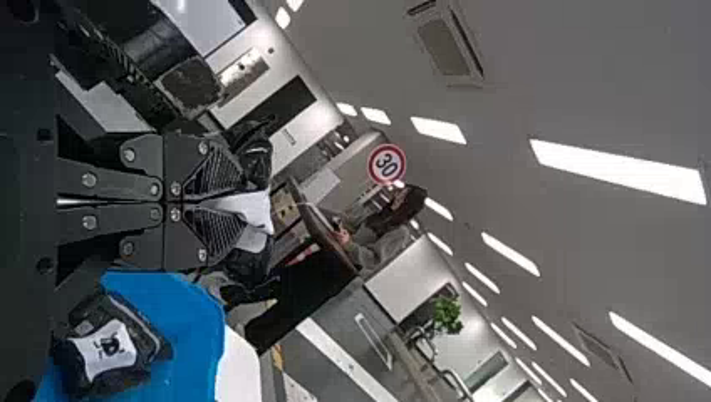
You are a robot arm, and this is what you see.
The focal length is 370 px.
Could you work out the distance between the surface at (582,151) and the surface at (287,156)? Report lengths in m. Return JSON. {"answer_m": 6.28}
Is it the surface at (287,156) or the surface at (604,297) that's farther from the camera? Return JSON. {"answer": "surface at (287,156)"}
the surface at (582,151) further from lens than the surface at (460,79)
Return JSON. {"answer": false}
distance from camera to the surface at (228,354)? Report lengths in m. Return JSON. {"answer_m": 0.71}
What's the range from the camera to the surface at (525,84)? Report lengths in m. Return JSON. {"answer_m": 2.69}
